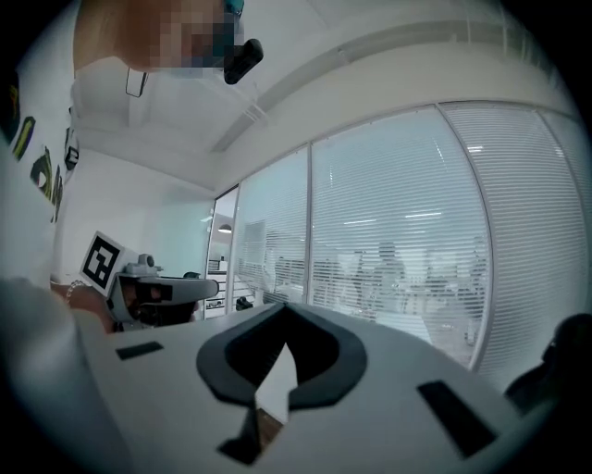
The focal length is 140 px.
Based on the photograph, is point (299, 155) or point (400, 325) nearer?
point (400, 325)

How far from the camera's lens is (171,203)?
182.1 centimetres

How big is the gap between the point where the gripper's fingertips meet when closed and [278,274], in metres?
1.06

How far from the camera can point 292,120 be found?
55.15 inches

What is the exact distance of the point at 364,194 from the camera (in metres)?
0.82

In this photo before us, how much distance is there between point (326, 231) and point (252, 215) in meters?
0.88

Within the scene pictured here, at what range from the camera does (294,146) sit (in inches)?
50.38

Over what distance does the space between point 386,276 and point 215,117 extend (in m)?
3.00

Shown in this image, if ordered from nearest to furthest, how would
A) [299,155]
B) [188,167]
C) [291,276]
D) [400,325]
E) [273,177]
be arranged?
[400,325], [291,276], [299,155], [273,177], [188,167]

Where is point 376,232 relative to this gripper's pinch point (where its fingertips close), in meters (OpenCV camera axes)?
(0.477, -0.063, 0.638)

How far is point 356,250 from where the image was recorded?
2.620 ft

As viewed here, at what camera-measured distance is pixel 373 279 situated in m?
0.71

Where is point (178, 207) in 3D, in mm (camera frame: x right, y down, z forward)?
(-1940, -444, 1902)

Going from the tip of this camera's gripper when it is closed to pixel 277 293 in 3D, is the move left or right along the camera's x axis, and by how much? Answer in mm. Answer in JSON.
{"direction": "left", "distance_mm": 149}

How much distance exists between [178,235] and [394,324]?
9.178 ft

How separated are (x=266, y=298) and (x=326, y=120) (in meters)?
1.75

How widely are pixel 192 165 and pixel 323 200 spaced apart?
2.63 m

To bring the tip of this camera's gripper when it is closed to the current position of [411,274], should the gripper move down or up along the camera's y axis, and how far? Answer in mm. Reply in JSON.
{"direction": "down", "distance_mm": 157}

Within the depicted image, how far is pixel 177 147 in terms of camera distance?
1888mm

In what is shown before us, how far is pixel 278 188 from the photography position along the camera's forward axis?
1305 mm

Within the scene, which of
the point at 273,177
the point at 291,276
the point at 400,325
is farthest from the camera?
the point at 273,177

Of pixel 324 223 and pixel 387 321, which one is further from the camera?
pixel 324 223

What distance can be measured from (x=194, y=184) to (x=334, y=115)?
2.41 metres

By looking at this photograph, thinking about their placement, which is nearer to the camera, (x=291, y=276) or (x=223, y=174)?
(x=291, y=276)

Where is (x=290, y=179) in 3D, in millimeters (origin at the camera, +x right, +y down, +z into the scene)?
(-46, -509, 1230)

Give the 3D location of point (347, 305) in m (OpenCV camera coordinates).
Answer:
(0.312, 0.433, 0.767)

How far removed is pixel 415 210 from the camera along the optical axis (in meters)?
0.63
